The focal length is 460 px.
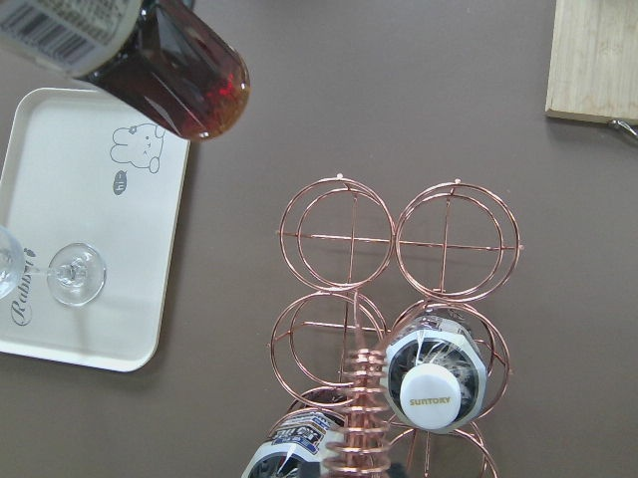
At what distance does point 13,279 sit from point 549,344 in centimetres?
48.5

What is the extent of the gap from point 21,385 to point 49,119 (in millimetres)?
306

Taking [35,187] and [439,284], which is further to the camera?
[35,187]

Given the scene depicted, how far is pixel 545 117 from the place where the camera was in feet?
1.548

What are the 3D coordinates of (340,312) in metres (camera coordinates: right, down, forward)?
(0.021, 0.072, 0.474)

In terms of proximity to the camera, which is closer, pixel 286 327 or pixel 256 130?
pixel 286 327

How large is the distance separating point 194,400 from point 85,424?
0.409 ft

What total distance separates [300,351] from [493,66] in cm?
35.9

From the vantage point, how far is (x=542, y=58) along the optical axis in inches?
18.92

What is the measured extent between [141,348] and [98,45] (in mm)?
388

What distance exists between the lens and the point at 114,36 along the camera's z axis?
0.173 m

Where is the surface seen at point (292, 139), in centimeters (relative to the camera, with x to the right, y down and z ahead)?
(-2.9, -11.1, 50.6)

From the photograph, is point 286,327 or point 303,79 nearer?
point 286,327

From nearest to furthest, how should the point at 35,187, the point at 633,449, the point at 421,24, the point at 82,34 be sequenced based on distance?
1. the point at 82,34
2. the point at 633,449
3. the point at 421,24
4. the point at 35,187

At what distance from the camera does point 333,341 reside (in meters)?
0.470

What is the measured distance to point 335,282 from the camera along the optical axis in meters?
0.479

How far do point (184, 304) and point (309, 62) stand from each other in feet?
0.979

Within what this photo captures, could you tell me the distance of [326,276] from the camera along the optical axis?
48.0 centimetres

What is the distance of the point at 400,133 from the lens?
490 millimetres

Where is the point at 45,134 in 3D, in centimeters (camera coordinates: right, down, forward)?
(-32.3, -12.6, 54.5)

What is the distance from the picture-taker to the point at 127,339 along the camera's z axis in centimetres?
49.7

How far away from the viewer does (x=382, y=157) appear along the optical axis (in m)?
0.490

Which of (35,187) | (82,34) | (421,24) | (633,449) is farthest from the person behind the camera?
(35,187)
